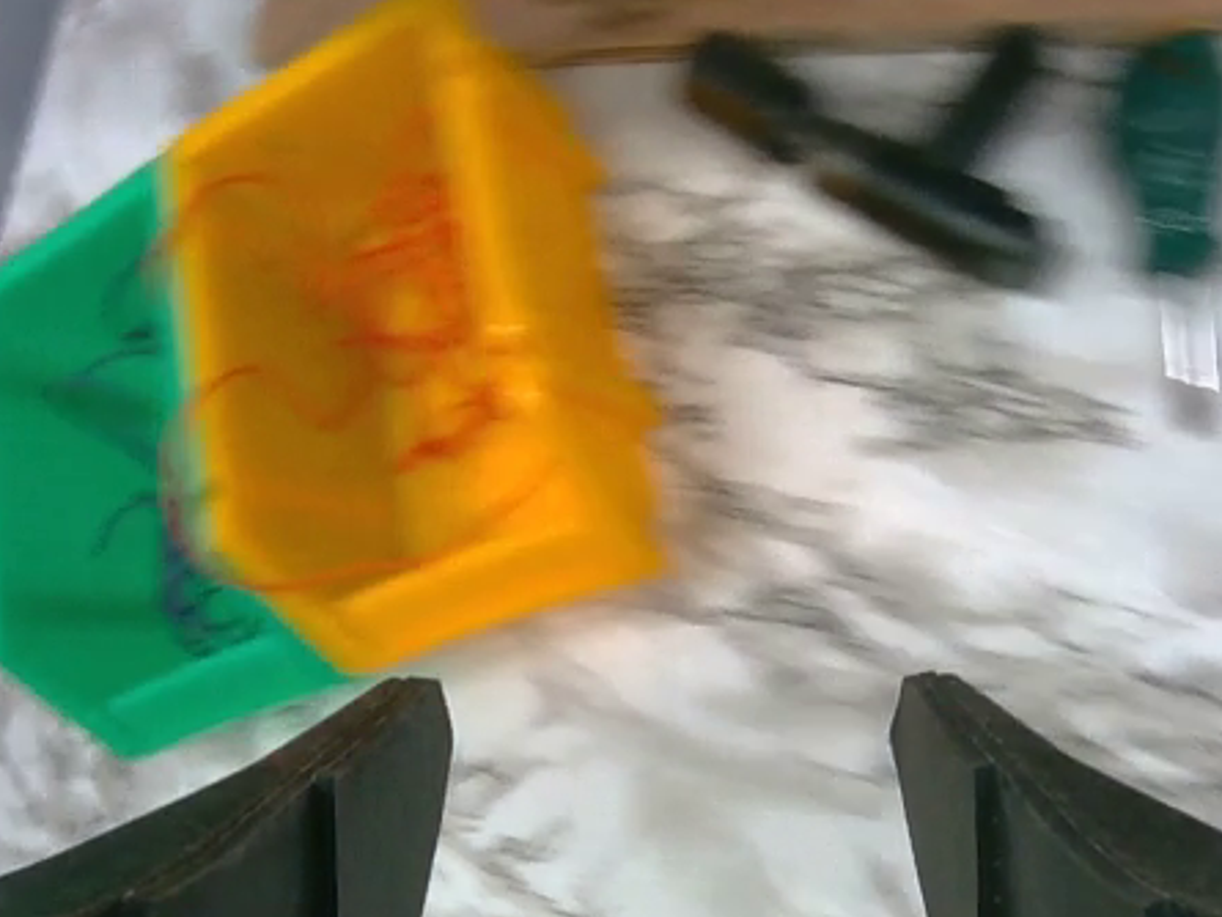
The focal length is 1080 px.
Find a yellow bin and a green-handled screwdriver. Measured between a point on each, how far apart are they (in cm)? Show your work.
Yellow bin: pixel (421, 415), depth ~ 38.6 cm
Green-handled screwdriver: pixel (1173, 100), depth ~ 25.5 cm
Offset across the image ~ 22.2 cm
Depth offset = 38.6 - 25.5 = 13.1 cm
Straight-line distance = sqrt(offset across the image**2 + depth offset**2) = sqrt(22.2**2 + 13.1**2) = 25.8 cm
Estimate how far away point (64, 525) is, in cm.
39.0
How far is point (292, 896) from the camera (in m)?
0.095
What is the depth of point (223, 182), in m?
0.352
